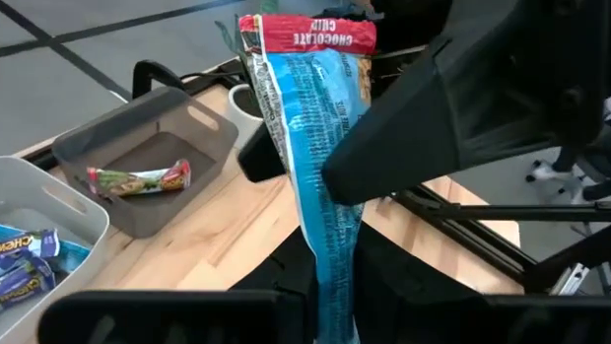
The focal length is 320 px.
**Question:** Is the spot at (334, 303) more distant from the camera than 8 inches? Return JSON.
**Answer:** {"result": false}

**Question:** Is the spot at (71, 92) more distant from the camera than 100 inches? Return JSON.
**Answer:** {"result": false}

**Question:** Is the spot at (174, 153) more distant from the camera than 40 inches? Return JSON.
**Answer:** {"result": false}

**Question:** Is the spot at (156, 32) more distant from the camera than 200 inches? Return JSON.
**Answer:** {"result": false}

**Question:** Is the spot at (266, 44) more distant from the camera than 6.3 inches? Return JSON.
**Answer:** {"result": false}

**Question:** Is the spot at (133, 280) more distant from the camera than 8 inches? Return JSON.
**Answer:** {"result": true}

